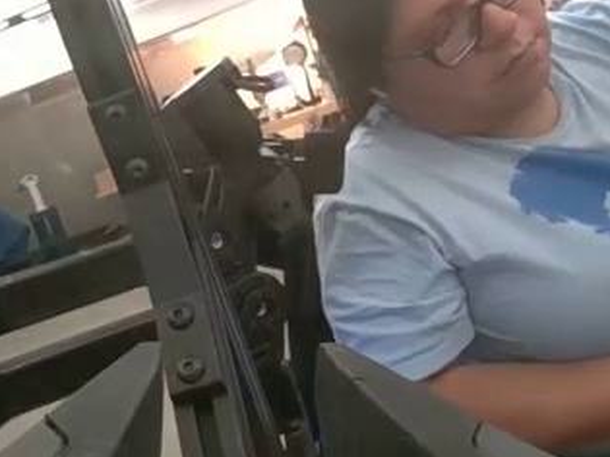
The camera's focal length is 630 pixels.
pale blue shirt position in the image = (568,237)
